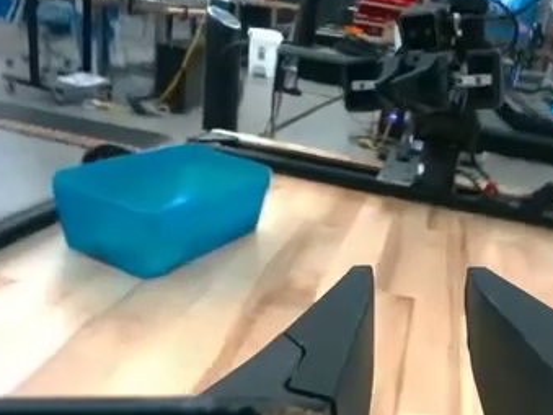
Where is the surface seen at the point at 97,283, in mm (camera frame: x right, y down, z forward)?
(-144, 62, 469)

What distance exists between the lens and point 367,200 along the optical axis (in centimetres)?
72.0

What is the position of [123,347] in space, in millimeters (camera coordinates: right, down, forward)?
(-103, 96, 392)

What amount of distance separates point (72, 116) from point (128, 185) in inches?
150.33

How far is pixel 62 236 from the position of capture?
543 mm

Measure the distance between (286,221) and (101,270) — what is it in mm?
214

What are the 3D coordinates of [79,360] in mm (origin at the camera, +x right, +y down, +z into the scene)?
(-127, 100, 377)

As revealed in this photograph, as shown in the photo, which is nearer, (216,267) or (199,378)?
(199,378)

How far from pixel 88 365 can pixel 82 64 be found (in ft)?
16.090

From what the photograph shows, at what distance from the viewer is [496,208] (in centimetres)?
70.6

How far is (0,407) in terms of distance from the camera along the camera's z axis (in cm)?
3.9

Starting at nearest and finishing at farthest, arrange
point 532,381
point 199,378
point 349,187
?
point 532,381
point 199,378
point 349,187

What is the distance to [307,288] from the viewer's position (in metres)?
0.486

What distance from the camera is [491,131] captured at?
1018 millimetres

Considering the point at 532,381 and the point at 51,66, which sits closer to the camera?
the point at 532,381

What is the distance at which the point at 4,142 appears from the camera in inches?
134.77

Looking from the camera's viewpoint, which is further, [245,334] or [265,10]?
[265,10]

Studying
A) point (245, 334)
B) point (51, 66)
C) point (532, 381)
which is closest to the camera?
point (532, 381)

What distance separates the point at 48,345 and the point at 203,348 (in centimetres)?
10.1

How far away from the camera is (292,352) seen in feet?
0.228

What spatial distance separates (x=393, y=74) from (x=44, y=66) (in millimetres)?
4712

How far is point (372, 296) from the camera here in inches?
3.66

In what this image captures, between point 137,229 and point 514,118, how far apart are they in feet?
2.783
